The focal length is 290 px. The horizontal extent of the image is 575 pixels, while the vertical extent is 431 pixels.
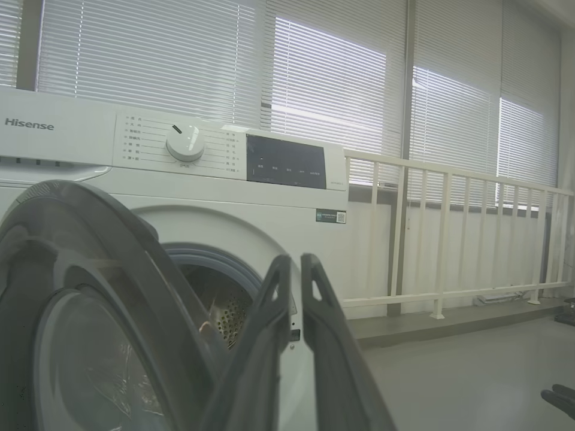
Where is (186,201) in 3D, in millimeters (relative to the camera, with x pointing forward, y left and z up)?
(449, 149, 21)

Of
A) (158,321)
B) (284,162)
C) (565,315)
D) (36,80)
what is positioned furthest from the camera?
(565,315)

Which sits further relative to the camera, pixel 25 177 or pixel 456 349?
pixel 456 349

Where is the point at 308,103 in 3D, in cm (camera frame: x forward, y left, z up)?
(150.2, -10.4, 57.0)

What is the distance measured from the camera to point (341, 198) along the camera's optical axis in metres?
0.549

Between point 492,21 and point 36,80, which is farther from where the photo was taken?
point 492,21

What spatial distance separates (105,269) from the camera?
18.5 cm

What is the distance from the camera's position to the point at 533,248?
1.804 metres

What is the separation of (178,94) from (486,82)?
1.908 metres

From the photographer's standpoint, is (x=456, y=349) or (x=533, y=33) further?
(x=533, y=33)

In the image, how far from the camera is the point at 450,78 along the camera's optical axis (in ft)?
5.795

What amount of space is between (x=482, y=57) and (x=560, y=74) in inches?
35.64

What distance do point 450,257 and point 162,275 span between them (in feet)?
5.682

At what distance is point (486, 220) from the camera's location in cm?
166.6

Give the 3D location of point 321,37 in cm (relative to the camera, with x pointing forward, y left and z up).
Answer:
(150.0, -17.6, 92.2)

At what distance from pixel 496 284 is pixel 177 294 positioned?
2064 millimetres

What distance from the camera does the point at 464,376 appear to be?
3.886 feet

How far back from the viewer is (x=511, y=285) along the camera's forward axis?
5.762 ft

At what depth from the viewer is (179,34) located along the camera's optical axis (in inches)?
50.46

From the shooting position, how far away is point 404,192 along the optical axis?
151.6 centimetres

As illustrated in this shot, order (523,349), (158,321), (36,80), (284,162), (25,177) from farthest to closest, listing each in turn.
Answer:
(523,349) → (36,80) → (284,162) → (25,177) → (158,321)

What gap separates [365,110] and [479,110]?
2.852 feet

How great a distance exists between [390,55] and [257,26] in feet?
2.511
